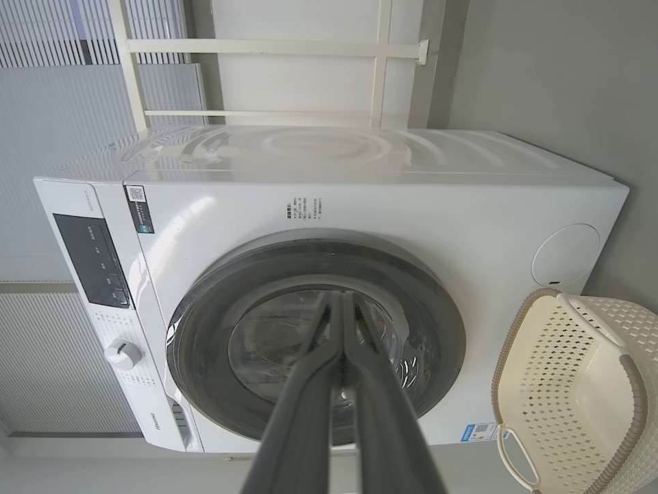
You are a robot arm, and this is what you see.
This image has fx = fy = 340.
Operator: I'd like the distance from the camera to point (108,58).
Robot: 1056 millimetres
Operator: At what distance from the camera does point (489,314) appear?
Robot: 521 millimetres
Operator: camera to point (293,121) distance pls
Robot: 1147 millimetres
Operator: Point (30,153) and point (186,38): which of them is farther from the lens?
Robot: Point (30,153)
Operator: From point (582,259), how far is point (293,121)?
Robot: 941 millimetres
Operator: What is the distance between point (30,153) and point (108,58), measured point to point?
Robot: 471 millimetres
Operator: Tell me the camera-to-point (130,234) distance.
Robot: 444 millimetres
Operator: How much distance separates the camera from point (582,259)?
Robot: 475 millimetres
